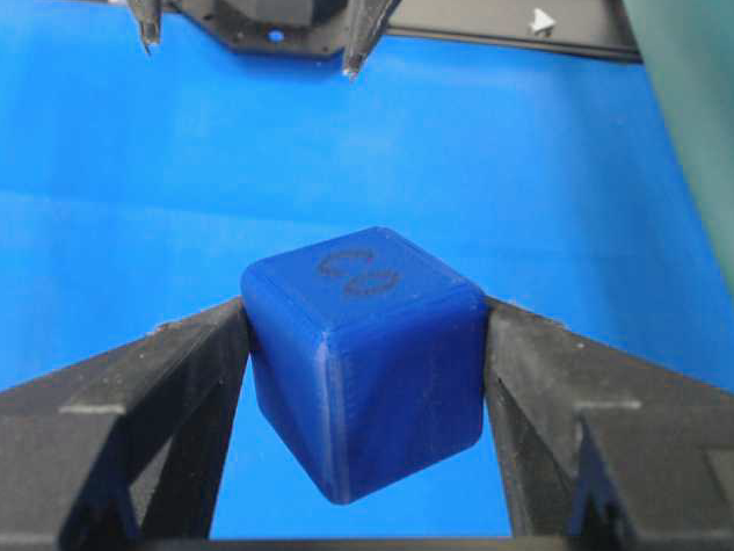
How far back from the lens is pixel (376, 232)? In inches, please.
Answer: It's about 7.0 in away.
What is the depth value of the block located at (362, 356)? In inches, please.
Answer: Approximately 5.5 in.
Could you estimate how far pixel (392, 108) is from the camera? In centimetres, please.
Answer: It's roughly 65.6 cm from the lens.
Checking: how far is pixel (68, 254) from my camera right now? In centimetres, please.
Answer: Looks like 51.6 cm.
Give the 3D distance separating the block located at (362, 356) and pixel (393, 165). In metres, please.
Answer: About 0.490 m apart.
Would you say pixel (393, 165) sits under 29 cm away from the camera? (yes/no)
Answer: no
